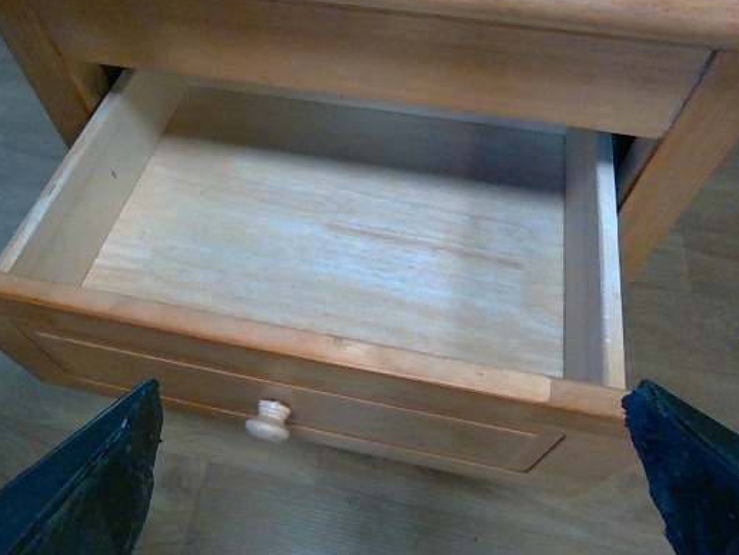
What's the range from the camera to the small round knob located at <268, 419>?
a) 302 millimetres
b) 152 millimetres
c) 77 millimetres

a

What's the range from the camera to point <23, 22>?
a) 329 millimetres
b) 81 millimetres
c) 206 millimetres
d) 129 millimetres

a

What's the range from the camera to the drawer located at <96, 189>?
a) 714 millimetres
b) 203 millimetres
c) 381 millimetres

c

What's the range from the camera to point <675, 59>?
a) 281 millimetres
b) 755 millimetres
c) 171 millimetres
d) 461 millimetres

a

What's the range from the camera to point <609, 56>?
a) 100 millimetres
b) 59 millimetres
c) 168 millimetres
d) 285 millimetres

d

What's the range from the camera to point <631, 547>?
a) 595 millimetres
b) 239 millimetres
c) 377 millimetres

a

